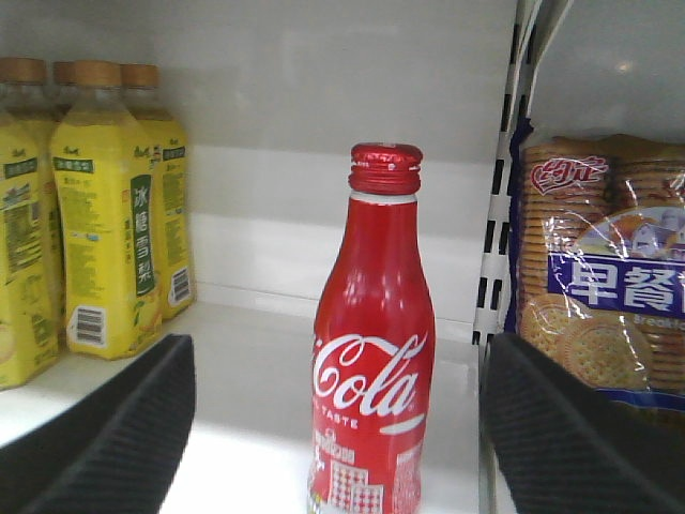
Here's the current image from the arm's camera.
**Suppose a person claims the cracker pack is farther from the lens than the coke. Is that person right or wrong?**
right

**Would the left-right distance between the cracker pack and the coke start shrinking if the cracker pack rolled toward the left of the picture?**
yes

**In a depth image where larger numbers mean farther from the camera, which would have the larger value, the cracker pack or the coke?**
the cracker pack

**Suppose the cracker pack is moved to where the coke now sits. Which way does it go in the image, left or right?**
left

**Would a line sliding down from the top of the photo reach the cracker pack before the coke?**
yes

